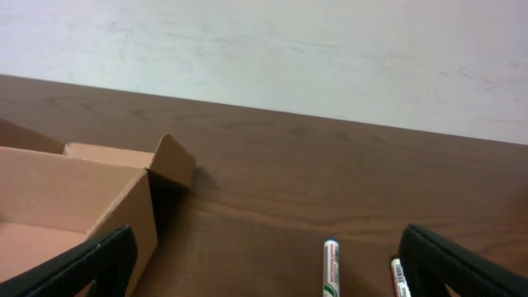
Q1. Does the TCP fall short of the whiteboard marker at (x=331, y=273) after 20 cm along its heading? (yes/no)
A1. no

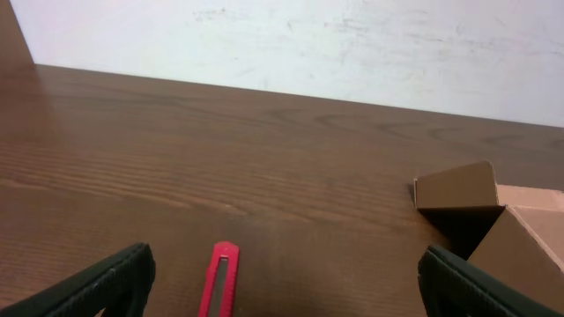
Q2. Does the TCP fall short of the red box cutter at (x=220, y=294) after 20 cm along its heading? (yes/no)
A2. no

